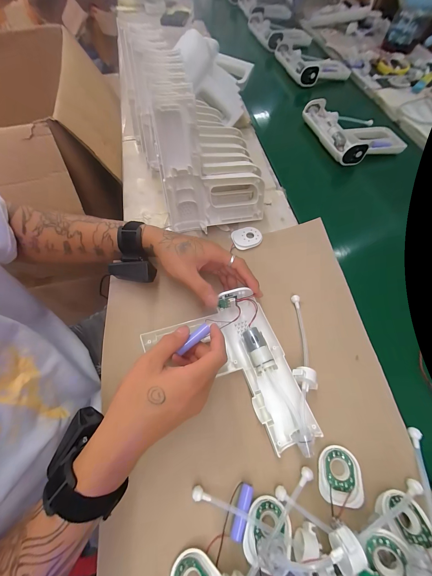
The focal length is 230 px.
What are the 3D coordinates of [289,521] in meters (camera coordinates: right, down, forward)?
(0.082, 0.261, 0.254)

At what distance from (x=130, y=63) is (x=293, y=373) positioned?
0.618 m

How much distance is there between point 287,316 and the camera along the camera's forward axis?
38.1 centimetres

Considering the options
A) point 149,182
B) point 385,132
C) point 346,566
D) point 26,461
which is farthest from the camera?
point 385,132

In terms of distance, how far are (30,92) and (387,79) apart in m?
1.053

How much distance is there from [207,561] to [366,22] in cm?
148.3

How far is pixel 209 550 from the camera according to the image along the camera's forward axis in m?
0.246

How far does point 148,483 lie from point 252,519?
132 millimetres

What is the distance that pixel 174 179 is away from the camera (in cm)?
38.4

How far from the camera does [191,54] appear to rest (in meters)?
0.491

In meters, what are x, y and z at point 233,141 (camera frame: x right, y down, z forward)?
(0.036, -0.292, 0.455)

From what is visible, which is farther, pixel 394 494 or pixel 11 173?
pixel 11 173

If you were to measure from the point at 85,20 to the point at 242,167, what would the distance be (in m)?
2.029

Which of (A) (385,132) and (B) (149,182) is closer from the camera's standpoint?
(B) (149,182)

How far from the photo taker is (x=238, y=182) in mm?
401

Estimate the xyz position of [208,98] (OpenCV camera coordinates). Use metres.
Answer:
(-0.018, -0.441, 0.529)

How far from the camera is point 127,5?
37.77 inches

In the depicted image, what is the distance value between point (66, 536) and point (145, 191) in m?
0.523

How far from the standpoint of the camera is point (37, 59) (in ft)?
1.861

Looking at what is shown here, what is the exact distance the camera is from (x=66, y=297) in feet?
2.532

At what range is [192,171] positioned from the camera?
379 mm

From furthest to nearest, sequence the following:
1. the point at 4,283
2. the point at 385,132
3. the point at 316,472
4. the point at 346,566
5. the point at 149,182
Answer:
the point at 385,132 > the point at 149,182 > the point at 4,283 > the point at 316,472 > the point at 346,566

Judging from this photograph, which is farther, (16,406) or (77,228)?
(77,228)
